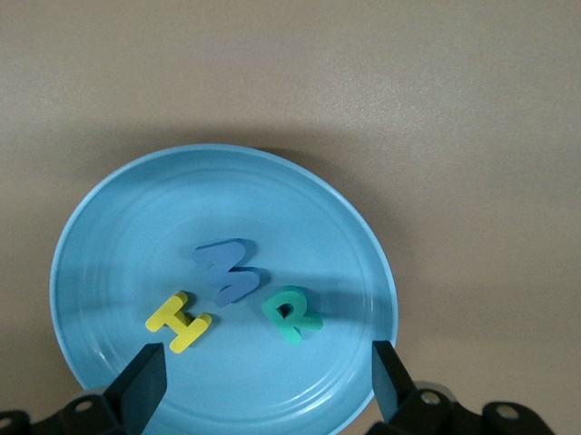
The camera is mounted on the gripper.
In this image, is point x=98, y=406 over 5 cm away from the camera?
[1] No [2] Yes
[2]
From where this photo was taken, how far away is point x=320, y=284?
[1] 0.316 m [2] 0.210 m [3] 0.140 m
[2]
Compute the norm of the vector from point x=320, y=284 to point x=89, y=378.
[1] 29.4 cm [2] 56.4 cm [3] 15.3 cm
[3]
